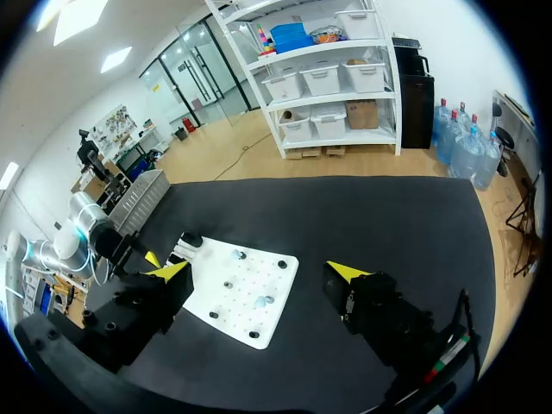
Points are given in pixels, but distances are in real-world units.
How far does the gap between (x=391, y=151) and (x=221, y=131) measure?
281.9cm

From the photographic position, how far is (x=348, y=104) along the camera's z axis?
127.3 cm

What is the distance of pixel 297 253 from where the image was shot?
28.9cm

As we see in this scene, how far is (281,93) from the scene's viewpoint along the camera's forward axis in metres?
1.316

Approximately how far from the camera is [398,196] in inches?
10.74

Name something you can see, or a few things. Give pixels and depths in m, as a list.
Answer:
- board (276, 311): 0.230 m

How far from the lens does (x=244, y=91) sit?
124.55 inches

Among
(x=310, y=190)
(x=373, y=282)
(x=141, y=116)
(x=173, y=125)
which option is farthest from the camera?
(x=173, y=125)

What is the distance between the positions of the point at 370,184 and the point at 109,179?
270.8 centimetres

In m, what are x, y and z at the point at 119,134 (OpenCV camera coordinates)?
(-3.253, -1.503, 2.910)

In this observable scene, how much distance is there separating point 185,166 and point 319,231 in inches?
110.58

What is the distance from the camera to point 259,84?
150.2cm

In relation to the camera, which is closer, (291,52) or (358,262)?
(358,262)

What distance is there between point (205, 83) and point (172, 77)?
2.934 feet

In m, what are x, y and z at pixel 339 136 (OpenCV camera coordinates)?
(0.649, -0.563, 1.430)

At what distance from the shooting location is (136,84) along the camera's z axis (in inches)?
118.22

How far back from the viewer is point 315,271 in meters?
0.256

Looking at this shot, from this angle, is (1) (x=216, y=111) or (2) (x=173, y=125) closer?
(1) (x=216, y=111)
